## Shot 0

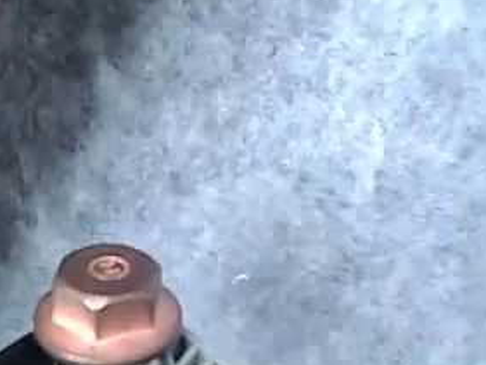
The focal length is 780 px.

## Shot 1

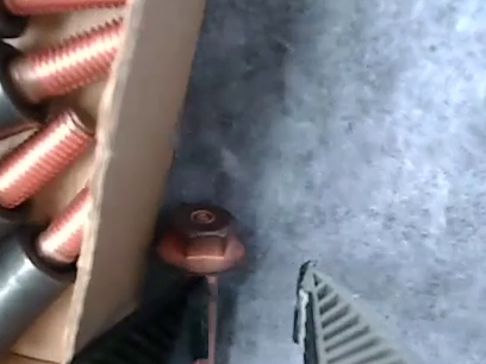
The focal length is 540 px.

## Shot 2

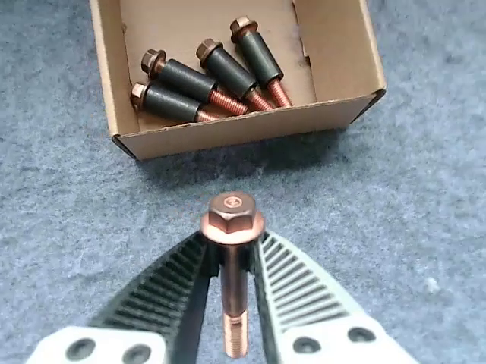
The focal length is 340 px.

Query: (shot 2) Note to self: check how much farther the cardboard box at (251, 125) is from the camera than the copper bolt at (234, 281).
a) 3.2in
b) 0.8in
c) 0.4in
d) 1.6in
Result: a
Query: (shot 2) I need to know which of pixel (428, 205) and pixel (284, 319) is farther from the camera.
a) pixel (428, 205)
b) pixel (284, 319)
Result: a
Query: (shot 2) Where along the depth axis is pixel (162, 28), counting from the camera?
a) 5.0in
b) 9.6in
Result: b
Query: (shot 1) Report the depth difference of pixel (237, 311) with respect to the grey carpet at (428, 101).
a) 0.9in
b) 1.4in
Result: a
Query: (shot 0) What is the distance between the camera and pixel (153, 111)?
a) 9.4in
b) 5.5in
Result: b
